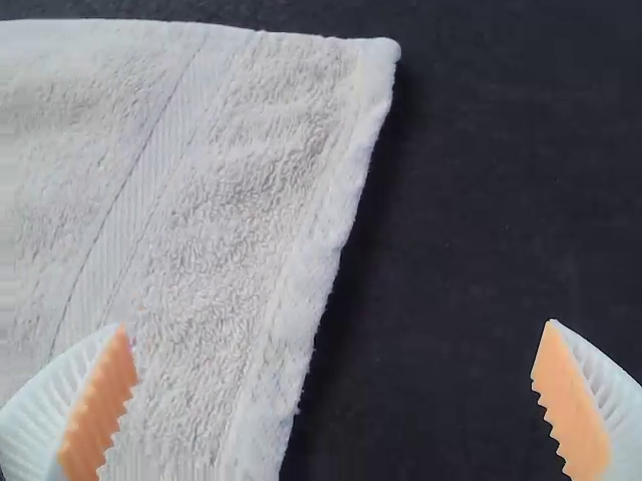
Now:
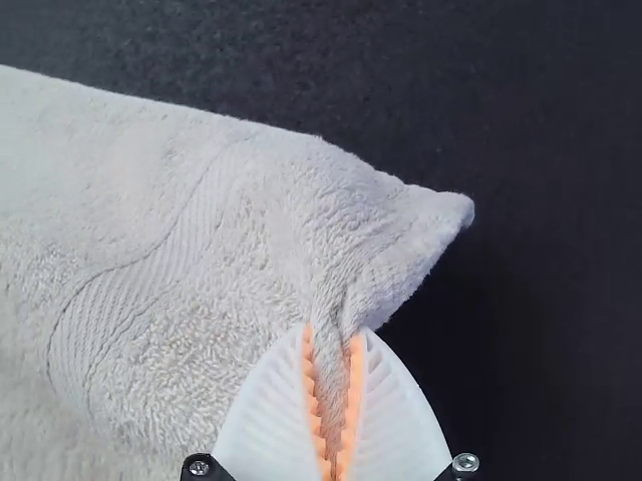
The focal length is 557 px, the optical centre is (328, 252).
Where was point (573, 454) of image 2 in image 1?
[438, 458]
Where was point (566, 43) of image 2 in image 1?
[416, 32]
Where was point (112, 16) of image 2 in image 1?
out of view
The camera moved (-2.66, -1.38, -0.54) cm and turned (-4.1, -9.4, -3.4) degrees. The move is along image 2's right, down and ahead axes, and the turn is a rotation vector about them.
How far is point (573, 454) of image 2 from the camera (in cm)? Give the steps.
Match in image 1: (438, 458)
Lens distortion: too large to triangulate
Estimated depth ≈ 15.3 cm
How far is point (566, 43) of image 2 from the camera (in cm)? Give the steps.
Match in image 1: (416, 32)
Lens distortion: too large to triangulate
Estimated depth ≈ 20.5 cm
